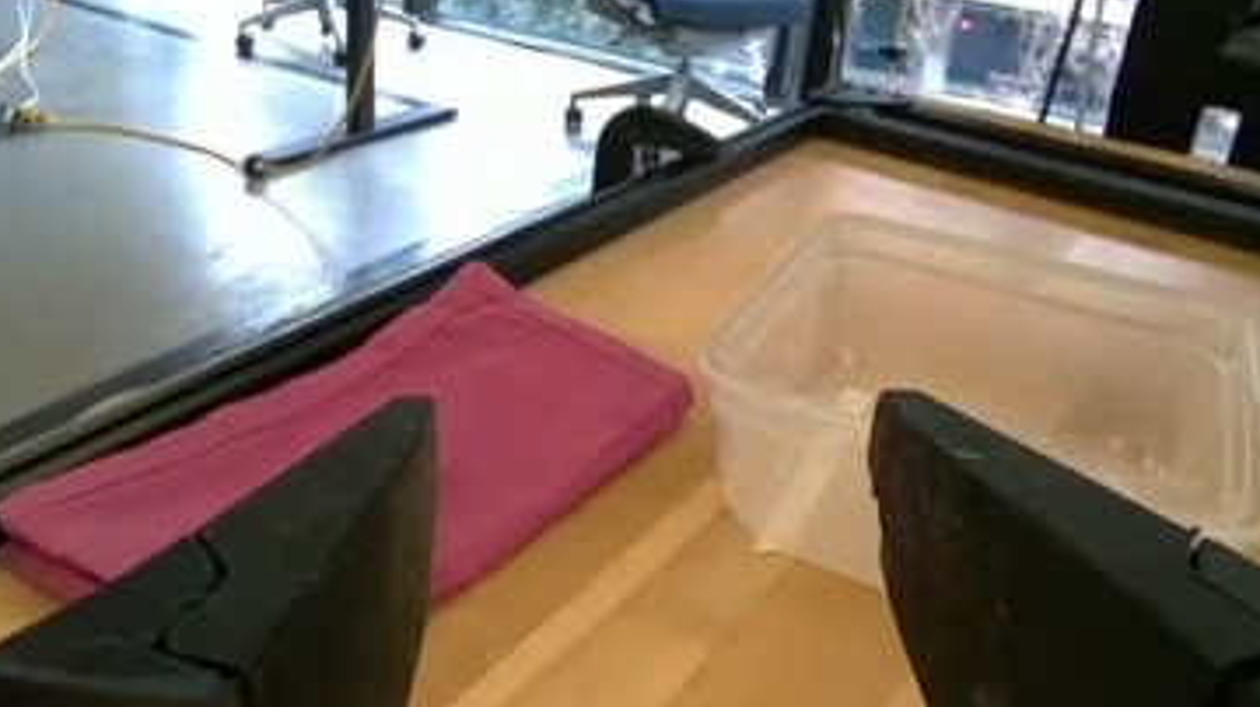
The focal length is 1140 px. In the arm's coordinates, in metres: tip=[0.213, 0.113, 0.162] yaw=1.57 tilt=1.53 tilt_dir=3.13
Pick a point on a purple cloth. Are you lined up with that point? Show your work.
Purple cloth: at (554, 404)
Going straight down, the gripper lands: below the image
Gap right in the image ≈ 0.006 m
Gap up in the image ≈ 0.284 m
Image right, in the arm's axes = (cos(yaw), sin(yaw)) = (cos(1.57), sin(1.57)) = (0.001, 1.000)
Image up, in the arm's axes = (-sin(yaw), cos(yaw)) = (-1.000, 0.001)
Move = gap right · image right + gap up · image up = 0.006 · (0.001, 1.000) + 0.284 · (-1.000, 0.001) = (-0.284, 0.006) m
New position = tip + move = (0.213, 0.113) + (-0.284, 0.006) = (-0.071, 0.119) m
Length of the move = √((-0.284)² + 0.006²) = 0.284 m
Lined up (within 0.02 m)? 0.284 ≥ 0.02, so no
